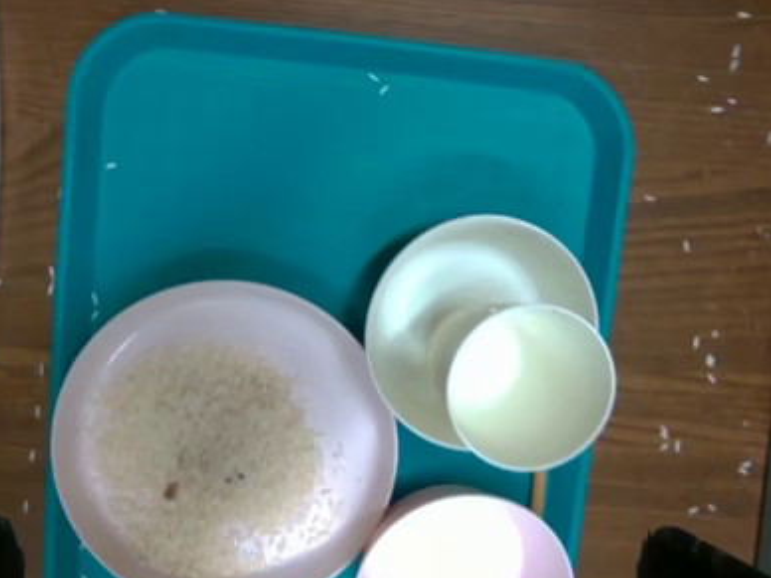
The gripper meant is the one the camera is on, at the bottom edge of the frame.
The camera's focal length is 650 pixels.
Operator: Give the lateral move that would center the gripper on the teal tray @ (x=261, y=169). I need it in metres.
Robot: Left 0.039 m
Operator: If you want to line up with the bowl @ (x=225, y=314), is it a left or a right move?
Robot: Left
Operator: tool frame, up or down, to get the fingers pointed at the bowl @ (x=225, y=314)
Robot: Down
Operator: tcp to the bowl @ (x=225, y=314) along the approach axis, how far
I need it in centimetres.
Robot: Around 24.6 cm
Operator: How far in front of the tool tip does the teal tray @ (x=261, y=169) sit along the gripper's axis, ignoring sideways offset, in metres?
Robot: Around 0.281 m
